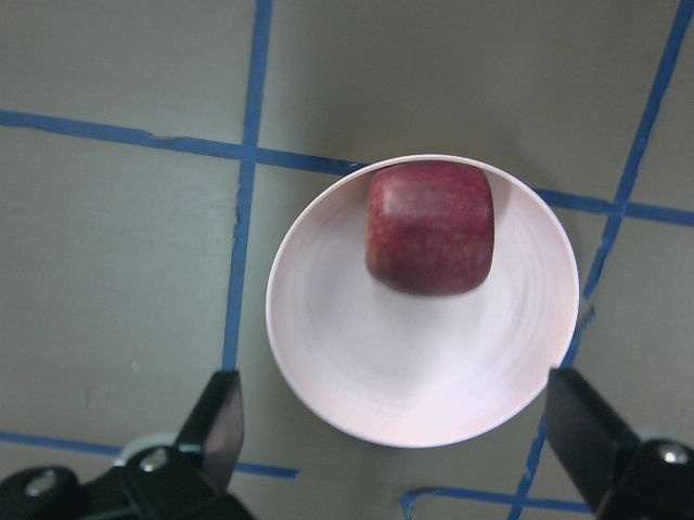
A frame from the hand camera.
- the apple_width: 0.065m
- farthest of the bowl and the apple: the bowl
